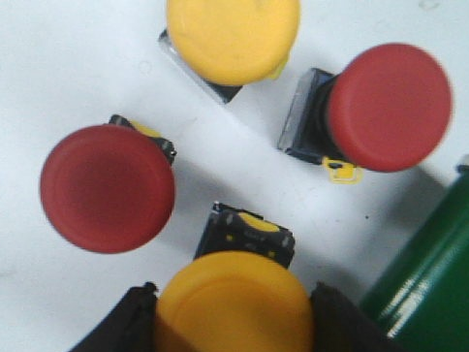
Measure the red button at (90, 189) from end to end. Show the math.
Physical span ≈ 3.8 cm
Endpoints: (40, 189), (173, 189)
Span in the image = 173 − 40 = 133 px
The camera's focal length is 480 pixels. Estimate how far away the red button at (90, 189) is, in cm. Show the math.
Depth = focal length × physical span ÷ span in the image = 480 × 3.8 ÷ 133 = 13.7 cm
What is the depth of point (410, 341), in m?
0.17
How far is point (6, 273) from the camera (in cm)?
21.3
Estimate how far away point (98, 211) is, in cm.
13.9
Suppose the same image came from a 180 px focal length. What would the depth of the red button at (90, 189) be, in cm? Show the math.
Depth = focal length × physical span ÷ span in the image = 180 × 3.8 ÷ 133 = 5.1 cm
